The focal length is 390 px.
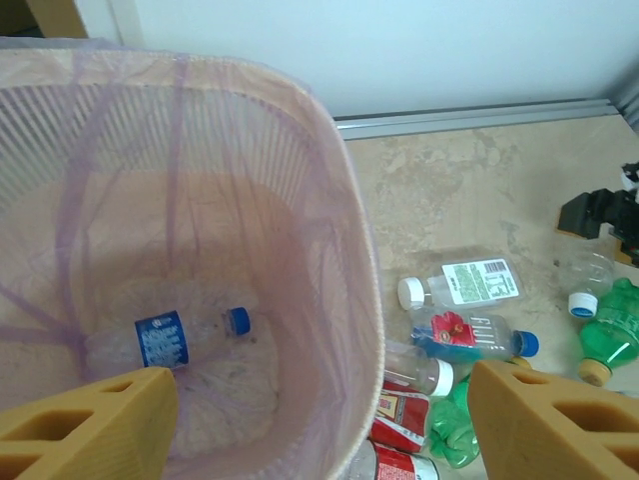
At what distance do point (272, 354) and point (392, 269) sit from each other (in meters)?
0.206

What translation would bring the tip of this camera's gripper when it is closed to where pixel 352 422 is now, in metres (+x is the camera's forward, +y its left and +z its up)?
(0.070, -0.015, -0.044)

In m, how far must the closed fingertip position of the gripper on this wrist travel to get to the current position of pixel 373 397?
0.078

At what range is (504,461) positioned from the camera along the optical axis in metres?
0.078

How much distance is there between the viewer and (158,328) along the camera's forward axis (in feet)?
1.235

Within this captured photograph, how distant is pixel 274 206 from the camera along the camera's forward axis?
30.5 centimetres

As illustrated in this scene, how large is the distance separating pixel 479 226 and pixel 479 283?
12.5cm

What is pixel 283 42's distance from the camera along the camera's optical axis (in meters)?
0.555

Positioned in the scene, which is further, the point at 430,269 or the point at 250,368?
the point at 430,269

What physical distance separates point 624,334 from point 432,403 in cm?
26.4

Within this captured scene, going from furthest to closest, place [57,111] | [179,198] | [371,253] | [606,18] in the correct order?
[606,18]
[179,198]
[57,111]
[371,253]

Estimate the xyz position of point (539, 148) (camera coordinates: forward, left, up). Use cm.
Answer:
(68.3, -39.7, 15.7)

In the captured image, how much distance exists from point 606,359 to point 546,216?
23.3cm

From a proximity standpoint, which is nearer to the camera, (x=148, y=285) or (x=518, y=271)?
(x=148, y=285)

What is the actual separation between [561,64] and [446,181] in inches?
14.70

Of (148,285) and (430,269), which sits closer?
(148,285)

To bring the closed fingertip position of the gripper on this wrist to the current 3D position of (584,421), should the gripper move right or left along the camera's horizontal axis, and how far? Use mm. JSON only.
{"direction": "right", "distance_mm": 49}

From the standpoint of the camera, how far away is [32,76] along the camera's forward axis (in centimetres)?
20.9

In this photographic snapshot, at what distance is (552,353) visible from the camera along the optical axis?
1.659 ft

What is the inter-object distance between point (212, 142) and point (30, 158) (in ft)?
0.376

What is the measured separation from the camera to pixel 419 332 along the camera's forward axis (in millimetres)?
448

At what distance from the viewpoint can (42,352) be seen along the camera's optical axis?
32.4cm

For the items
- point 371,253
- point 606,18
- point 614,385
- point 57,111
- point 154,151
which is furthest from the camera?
point 606,18

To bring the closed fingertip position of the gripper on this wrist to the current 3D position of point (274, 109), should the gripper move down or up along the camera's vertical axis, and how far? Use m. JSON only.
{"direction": "up", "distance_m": 0.110}

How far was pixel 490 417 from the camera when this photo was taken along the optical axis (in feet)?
0.272

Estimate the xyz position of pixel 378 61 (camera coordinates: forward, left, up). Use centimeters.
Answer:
(62.3, -10.2, 28.2)

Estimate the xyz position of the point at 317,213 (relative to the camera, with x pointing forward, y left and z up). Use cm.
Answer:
(23.9, -0.1, 1.5)
